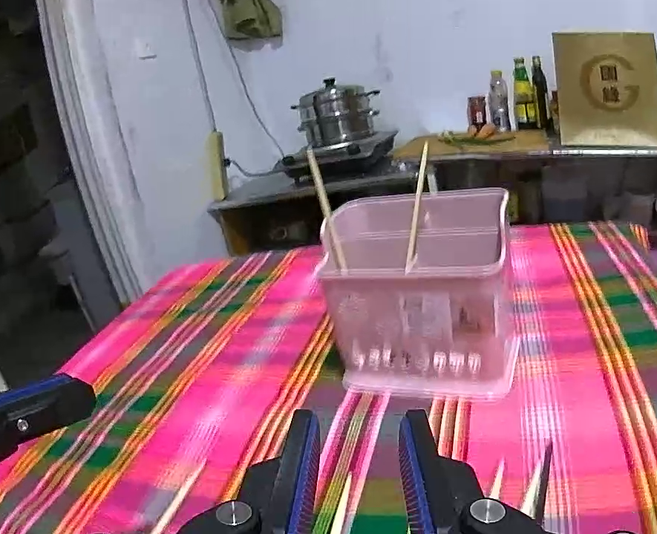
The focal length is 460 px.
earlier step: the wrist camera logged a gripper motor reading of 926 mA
camera distance: the pink divided utensil holder seen at (426, 301) less than the point at (327, 98)? Write 1 for yes and 0 for no. Answer: 1
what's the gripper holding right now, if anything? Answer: nothing, the jaws are open
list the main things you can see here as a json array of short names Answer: ["pink plastic holder", "chopsticks", "striped tablecloth", "metal steamer pot", "portable stove", "bottles", "gold box", "green cloth item on wall", "black gripper jaws"]
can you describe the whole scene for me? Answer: a table covered in a bright striped pink cloth has a pink plastic holder on it with two light wooden sticks standing up in it, and more thin sticks lie near the gripper jaws at the front. behind it, a counter against a pale wall holds a metal pot on a stove, some bottles and a gold box.
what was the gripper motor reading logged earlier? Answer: 926 mA
I want to know how far the point at (87, 139) is from the pink divided utensil holder seen at (426, 301). (Unit: m) Leave out the unit. Answer: 1.25
How far from the camera would you say the point at (87, 139) is (m)? Leave out the unit. Answer: 1.20
Please determine whether the point at (225, 54) is closer to the camera than the point at (1, 203). Write 1 for yes and 0 for no. Answer: 1
